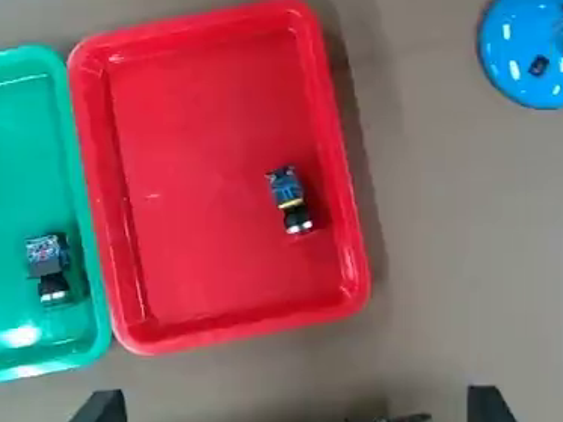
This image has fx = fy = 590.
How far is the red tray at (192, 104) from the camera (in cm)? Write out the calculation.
Real size ≈ 32.7 cm
Opposite edges: (187, 18), (248, 334)
Size in the image = sqrt((248 - 187)^2 + (334 - 18)^2) = 322 px
Depth = focal length * real size / size in the image = 590 * 32.7 / 322 = 59.9 cm
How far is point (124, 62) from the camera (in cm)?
62.2
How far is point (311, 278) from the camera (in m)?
0.611
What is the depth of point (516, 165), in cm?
62.0
